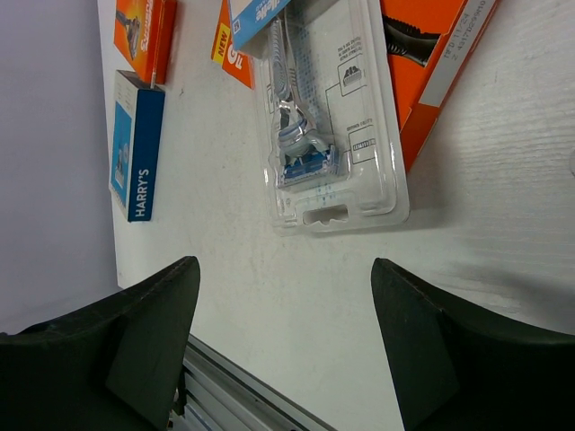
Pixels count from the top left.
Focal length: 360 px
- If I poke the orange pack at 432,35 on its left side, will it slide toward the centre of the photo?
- No
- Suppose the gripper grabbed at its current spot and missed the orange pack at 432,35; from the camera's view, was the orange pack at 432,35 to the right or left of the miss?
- Right
